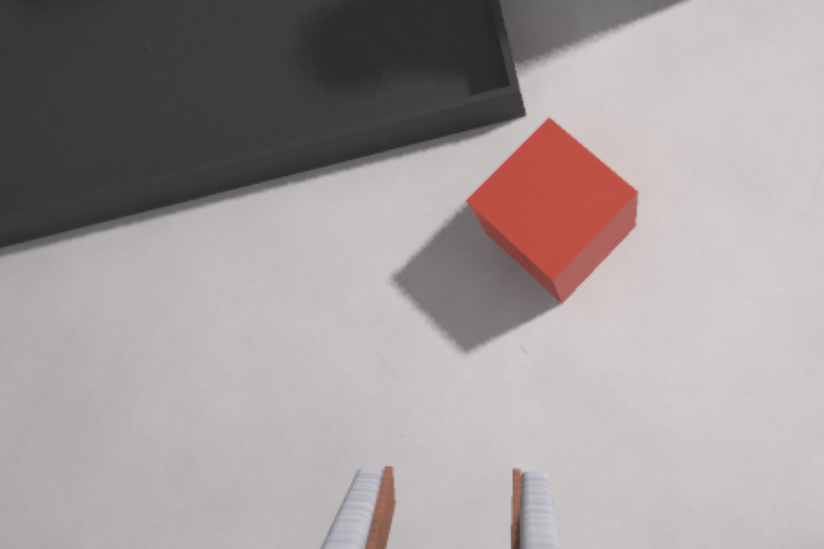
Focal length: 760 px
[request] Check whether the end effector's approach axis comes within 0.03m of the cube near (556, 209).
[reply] No.
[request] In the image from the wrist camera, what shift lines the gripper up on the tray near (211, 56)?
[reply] 0.088m to the left and 0.060m up.
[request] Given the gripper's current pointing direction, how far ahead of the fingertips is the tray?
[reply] 0.125m.
